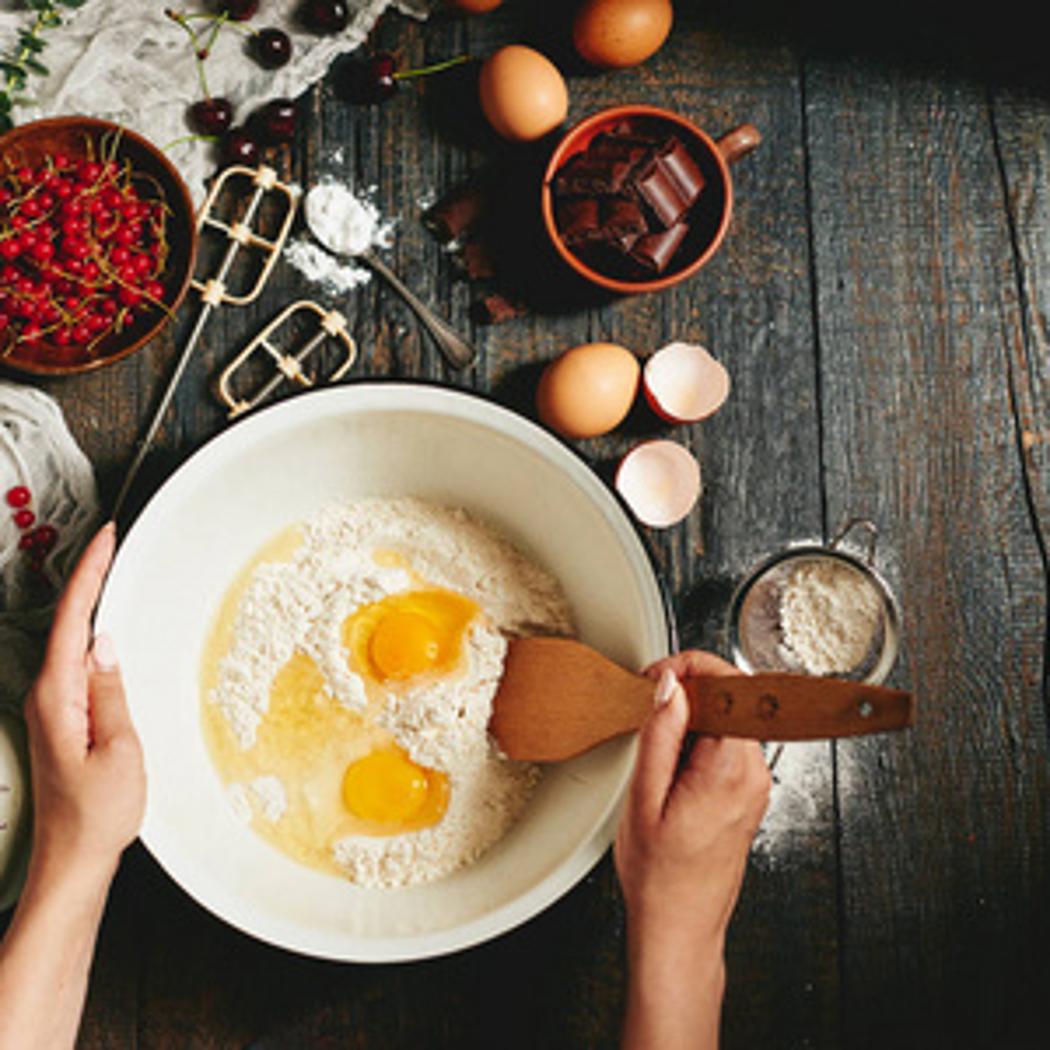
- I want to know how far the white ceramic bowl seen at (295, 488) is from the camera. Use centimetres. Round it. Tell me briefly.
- Approximately 73 centimetres.
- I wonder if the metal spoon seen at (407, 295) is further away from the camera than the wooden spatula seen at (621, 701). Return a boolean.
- True
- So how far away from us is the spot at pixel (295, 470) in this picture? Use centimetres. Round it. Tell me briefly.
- Approximately 72 centimetres.
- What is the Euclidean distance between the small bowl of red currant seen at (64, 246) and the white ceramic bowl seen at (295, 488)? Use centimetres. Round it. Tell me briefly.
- roughly 19 centimetres
